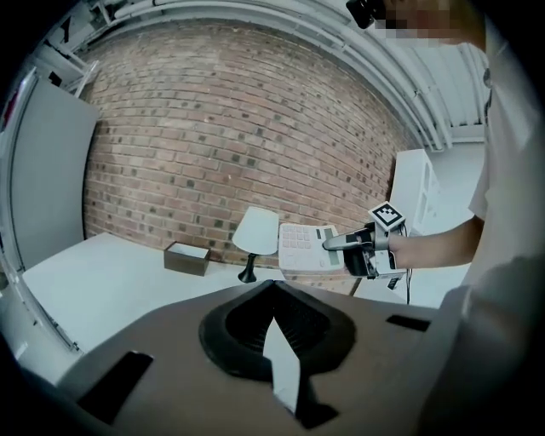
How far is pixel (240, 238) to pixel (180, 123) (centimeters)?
67.3 centimeters
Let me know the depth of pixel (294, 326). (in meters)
0.076 meters
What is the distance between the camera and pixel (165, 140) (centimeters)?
48.8 centimeters
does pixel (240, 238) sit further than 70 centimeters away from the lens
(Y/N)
N
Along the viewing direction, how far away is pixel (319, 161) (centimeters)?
72.5 centimeters
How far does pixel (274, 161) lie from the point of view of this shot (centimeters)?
65.9 centimeters
